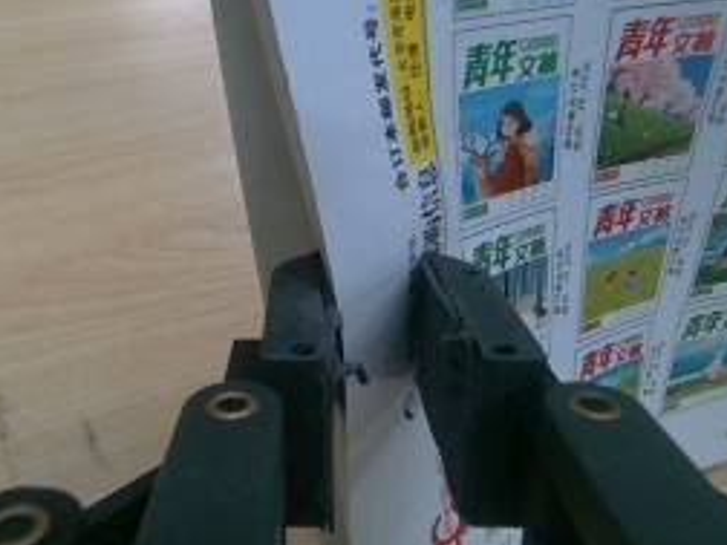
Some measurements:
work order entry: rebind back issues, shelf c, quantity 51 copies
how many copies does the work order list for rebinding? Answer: it lists 51 copies.
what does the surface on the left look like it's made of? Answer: it looks like light wood or a wood-grain laminate.
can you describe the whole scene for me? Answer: a black two-fingered gripper is reaching in from the bottom, with its jaws on either side of the edge of a white book or magazine. the cover is printed with rows of small colorful magazine covers and chinese text, including a yellow strip. a light wood-look surface fills the left side.
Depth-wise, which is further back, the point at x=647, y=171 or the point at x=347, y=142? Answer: The point at x=647, y=171
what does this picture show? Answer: it shows a dark gripper with its jaws around the edge of a white printed publication above a light wood-look surface.
